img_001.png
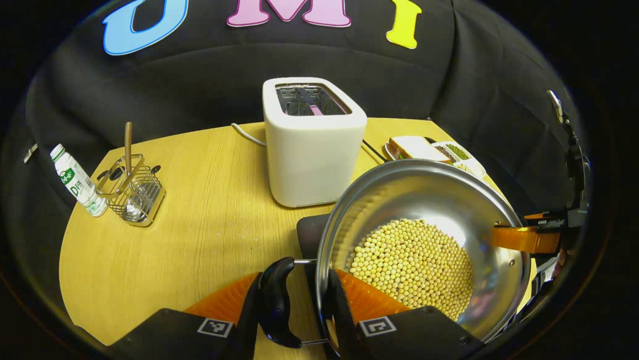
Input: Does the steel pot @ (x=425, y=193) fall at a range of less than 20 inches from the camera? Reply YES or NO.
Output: YES
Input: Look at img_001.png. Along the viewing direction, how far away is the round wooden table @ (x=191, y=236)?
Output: 9.7 inches
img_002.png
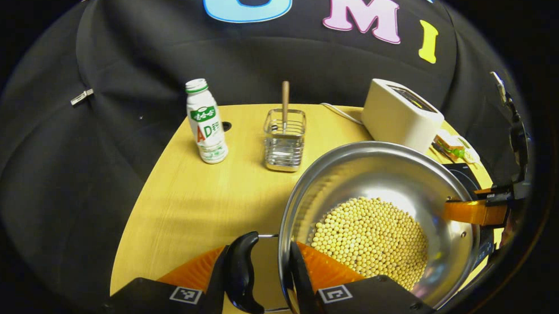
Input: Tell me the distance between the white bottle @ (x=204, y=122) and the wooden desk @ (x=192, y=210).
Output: 7.0 inches
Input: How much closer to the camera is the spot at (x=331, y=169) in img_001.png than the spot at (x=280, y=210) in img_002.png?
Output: 1.8 inches
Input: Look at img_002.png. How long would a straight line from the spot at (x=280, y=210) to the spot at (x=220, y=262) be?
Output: 8.1 inches
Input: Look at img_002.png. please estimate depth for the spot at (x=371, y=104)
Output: 18.4 inches
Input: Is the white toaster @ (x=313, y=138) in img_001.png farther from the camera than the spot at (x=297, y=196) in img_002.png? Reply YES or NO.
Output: YES
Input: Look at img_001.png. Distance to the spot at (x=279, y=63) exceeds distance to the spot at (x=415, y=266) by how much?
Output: 11.5 inches
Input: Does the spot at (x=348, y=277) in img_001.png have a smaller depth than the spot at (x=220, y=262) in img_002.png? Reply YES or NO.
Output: NO
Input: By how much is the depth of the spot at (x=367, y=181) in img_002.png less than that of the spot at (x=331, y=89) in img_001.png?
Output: 1.9 inches
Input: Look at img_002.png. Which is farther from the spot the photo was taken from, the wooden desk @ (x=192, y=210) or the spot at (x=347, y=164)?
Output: the wooden desk @ (x=192, y=210)
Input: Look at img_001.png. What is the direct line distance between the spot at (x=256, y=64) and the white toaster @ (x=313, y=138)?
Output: 17.6 inches
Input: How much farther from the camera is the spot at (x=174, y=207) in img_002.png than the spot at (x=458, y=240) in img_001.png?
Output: 2.2 inches
